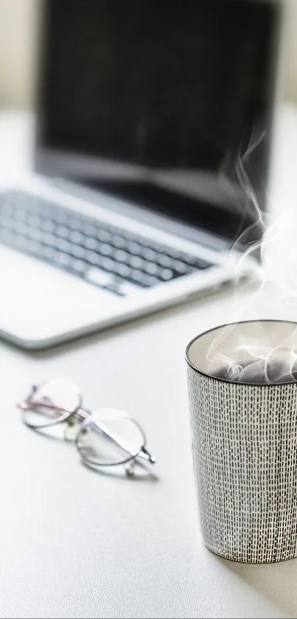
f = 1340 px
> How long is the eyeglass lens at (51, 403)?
Approximately 52 mm
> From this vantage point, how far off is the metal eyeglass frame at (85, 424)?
Approximately 1067 mm
